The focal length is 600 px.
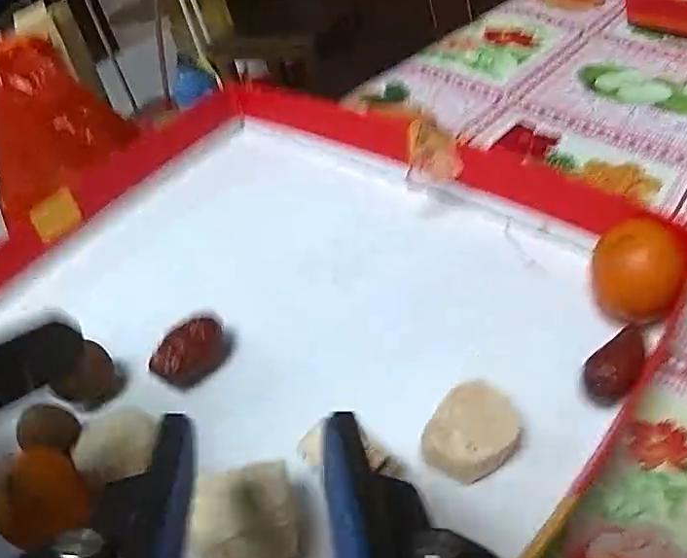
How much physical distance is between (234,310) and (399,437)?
0.088 meters

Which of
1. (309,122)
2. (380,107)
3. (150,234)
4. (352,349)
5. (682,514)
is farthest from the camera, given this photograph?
(380,107)

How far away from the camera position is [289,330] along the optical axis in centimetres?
21.7

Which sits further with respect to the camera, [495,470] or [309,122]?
[309,122]

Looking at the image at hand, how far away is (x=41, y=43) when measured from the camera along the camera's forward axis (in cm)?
81.3

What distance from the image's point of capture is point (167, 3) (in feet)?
6.491

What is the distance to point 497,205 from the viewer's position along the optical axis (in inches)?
9.54

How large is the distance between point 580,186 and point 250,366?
138 mm

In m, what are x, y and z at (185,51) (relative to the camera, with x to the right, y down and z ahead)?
(-0.577, -0.868, 2.094)

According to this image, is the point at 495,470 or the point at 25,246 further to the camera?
the point at 25,246

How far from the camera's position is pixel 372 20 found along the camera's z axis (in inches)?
57.58

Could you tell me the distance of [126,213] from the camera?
0.981ft

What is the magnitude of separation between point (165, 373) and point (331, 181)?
131 mm

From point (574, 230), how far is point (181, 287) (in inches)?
6.38

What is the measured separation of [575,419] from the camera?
0.169m

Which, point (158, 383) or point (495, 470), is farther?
point (158, 383)

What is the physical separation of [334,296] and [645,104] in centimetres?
22.1

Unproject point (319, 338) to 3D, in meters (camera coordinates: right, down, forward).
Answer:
(-0.008, 0.021, 0.211)

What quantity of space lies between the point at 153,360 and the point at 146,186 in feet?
0.461

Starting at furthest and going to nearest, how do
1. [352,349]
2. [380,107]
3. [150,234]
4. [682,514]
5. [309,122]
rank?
[380,107] → [309,122] → [150,234] → [352,349] → [682,514]

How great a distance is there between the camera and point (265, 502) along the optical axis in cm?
14.1

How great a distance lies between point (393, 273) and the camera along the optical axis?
0.756 ft

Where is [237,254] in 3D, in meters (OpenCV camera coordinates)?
(-0.046, -0.011, 0.257)
